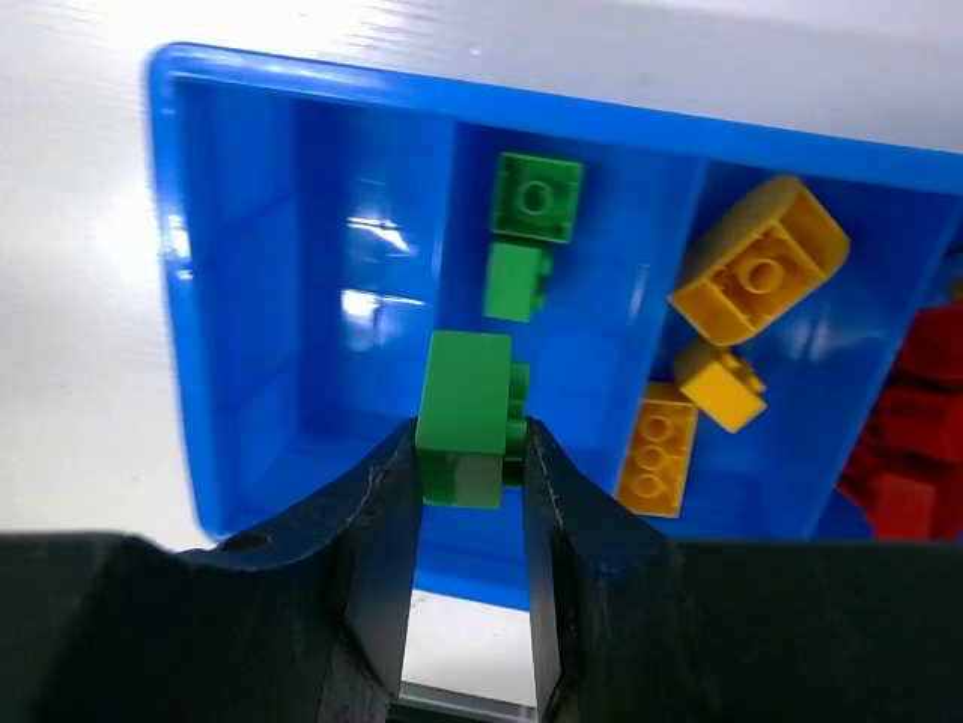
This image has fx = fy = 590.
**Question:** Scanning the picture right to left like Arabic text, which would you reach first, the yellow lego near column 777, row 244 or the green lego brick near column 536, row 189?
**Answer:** The yellow lego

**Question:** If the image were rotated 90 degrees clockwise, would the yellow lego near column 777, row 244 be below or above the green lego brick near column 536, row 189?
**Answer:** Below

